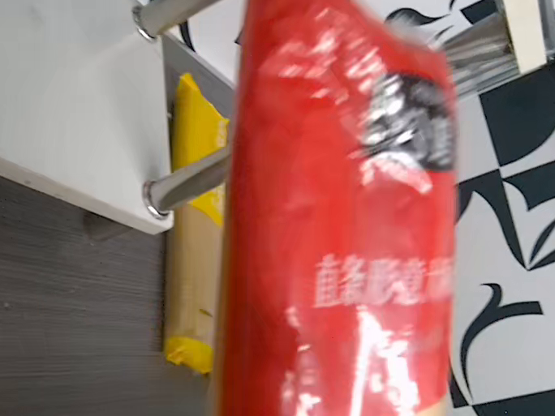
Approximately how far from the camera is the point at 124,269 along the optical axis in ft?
1.542

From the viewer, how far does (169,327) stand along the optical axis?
18.89 inches

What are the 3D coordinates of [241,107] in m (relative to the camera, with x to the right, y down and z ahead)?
(-0.007, -0.019, 0.114)

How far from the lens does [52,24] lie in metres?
0.390

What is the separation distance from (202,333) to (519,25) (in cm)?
34.4

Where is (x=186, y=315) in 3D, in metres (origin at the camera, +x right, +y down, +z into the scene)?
(-0.080, 0.092, 0.487)

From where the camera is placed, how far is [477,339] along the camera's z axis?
0.825m

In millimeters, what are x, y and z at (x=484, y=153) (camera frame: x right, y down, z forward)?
(343, -81, 890)

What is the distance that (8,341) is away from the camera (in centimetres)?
35.4

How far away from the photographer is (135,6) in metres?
0.489

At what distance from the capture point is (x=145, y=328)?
468 mm

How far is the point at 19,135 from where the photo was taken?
13.13 inches

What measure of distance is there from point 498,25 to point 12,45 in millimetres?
291

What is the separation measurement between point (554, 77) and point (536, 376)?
439 millimetres

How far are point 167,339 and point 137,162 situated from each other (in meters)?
0.149

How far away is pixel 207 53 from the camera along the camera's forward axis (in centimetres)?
75.7
